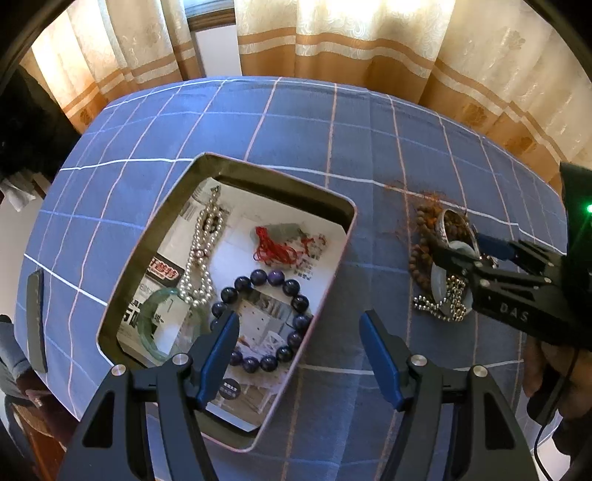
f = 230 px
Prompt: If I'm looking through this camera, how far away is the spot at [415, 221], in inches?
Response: 8.3 inches

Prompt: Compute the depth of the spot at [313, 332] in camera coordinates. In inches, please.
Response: 6.9 inches

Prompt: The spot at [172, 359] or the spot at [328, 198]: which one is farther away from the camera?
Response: the spot at [328, 198]

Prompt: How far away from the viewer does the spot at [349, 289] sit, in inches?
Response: 7.4 inches

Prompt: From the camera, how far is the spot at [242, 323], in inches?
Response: 6.9 inches

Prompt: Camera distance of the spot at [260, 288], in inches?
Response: 7.3 inches

